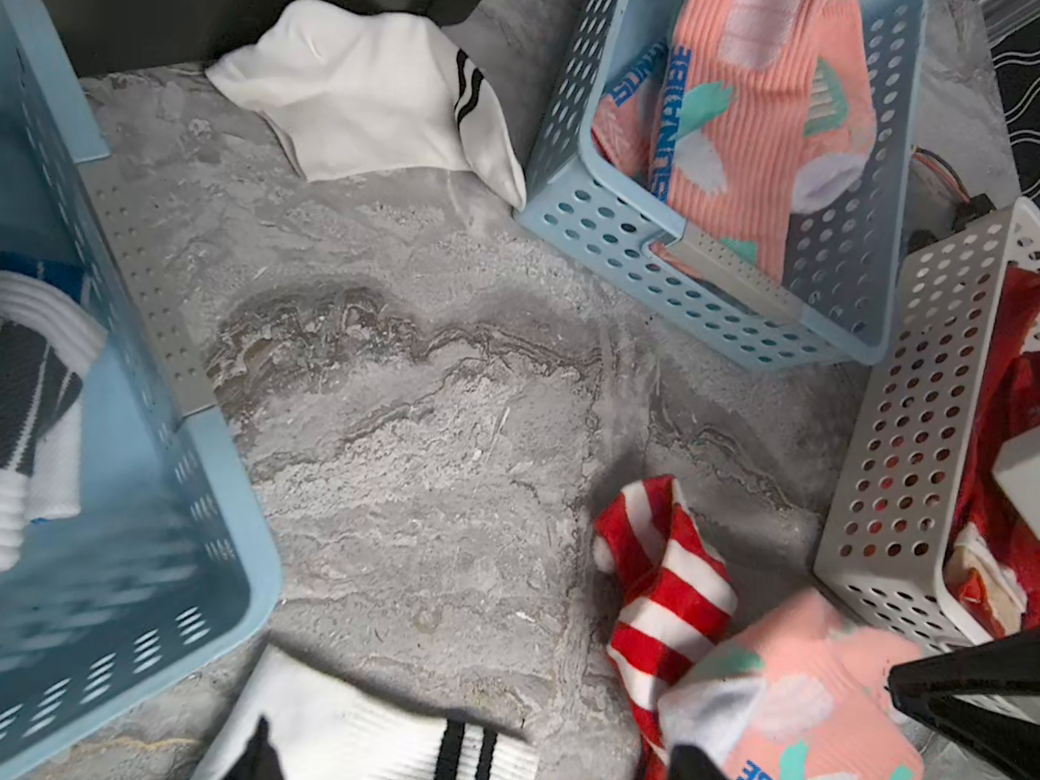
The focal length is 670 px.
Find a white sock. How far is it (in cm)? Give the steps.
Position in the image: (368, 92)
Opposite edges: (208, 76), (503, 115)
Apparent span = √((503 − 208)² + (115 − 76)²) = 298 px
Real span ≈ 13.5 cm
Depth = focal length × real span / apparent span = 670 × 13.5 / 298 = 30.4 cm
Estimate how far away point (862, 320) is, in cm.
37.7
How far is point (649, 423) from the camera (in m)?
0.39
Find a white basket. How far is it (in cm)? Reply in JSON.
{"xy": [887, 528], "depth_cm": 39.3}
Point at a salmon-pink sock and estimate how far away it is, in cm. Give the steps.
Position in the image: (768, 121)
Opposite edges: (668, 64), (871, 104)
Apparent span = √((871 − 668)² + (104 − 64)²) = 207 px
Real span ≈ 12.7 cm
Depth = focal length × real span / apparent span = 670 × 12.7 / 207 = 41.1 cm
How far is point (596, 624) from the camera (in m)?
0.35
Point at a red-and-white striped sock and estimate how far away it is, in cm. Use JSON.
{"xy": [648, 545], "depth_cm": 35.2}
